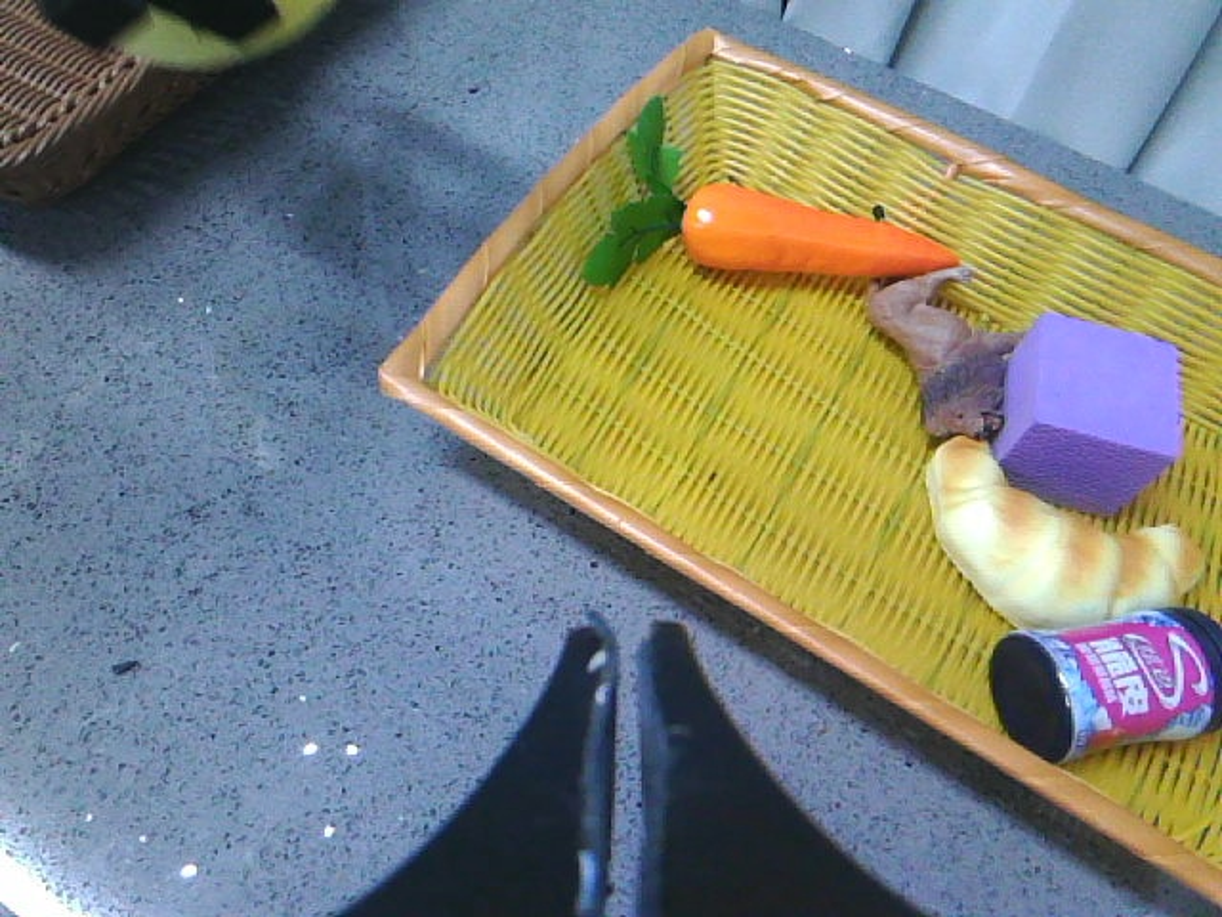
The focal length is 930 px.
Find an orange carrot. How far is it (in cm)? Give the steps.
Position in the image: (736, 228)
Edges: (682, 223), (926, 238)
Size in the image = sqrt((926 - 682)^2 + (238 - 223)^2) = 244 px
Physical size ≈ 12.3 cm
Depth = focal length * physical size / size in the image = 930 * 12.3 / 244 = 46.9 cm
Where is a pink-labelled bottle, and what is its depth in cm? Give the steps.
Position in the image: (1131, 679)
Edges: (1101, 624), (1119, 744)
Size in the image = sqrt((1119 - 1101)^2 + (744 - 624)^2) = 121 px
Physical size ≈ 4.3 cm
Depth = focal length * physical size / size in the image = 930 * 4.3 / 121 = 33.0 cm
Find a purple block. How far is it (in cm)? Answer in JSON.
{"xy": [1093, 430], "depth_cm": 38.8}
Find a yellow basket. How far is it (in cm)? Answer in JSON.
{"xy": [728, 419], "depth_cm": 43.9}
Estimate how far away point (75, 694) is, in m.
0.345
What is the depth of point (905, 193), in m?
0.484
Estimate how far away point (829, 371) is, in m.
0.461
